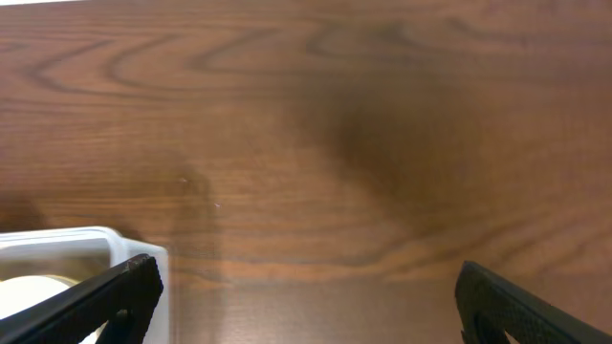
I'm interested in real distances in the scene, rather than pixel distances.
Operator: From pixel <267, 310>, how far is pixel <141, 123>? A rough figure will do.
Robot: 24 centimeters.
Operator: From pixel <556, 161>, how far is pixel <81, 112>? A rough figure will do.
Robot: 51 centimeters.
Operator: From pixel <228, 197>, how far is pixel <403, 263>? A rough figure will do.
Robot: 18 centimeters.
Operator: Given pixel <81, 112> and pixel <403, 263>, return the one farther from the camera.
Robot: Pixel <81, 112>.
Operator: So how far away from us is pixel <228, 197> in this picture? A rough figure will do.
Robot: 32 centimeters.
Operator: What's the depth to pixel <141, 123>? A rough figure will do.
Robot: 34 centimeters.
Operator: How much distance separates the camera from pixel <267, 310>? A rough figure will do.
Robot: 29 centimeters.
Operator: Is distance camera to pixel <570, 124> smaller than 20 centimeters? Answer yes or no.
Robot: No.
